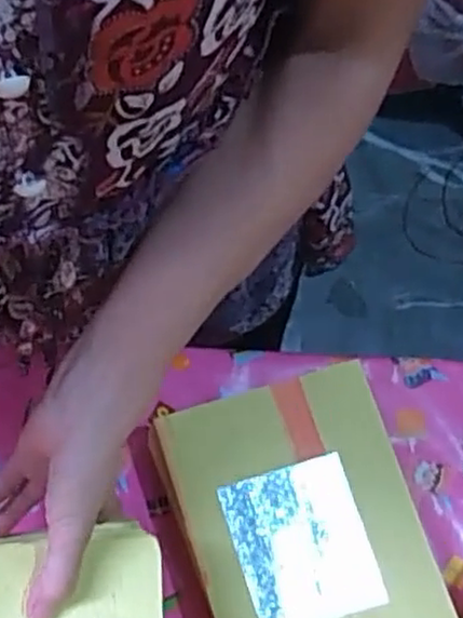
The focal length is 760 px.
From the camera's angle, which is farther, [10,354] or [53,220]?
[10,354]

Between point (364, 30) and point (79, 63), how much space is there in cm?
14.7

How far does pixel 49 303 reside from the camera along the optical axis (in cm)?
39.9

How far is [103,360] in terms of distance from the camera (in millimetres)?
398

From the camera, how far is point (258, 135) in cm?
37.7

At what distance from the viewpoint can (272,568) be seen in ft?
1.681

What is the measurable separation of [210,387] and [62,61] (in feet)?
1.254

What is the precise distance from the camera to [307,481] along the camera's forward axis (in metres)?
0.532

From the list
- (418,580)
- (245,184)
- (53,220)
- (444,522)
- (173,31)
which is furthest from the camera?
(444,522)

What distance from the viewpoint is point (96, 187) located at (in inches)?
12.38

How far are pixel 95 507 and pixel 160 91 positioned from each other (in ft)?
0.773

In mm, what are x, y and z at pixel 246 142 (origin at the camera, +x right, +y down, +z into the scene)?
(6, -78, 379)

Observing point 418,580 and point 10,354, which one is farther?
point 10,354

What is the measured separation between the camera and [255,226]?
1.266 feet

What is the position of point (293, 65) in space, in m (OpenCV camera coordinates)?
(0.027, -0.108, 0.364)

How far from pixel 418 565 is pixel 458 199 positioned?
1.168 metres

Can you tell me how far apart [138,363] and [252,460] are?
172mm

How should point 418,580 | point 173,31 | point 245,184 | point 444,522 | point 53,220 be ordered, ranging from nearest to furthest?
point 173,31 < point 53,220 < point 245,184 < point 418,580 < point 444,522

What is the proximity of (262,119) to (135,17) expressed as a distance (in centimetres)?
14.8

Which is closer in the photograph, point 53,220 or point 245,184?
point 53,220

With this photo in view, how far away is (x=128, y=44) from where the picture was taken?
0.242 meters

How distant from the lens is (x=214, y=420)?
1.781ft

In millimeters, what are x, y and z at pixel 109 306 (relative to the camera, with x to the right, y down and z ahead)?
(-65, 0, 399)
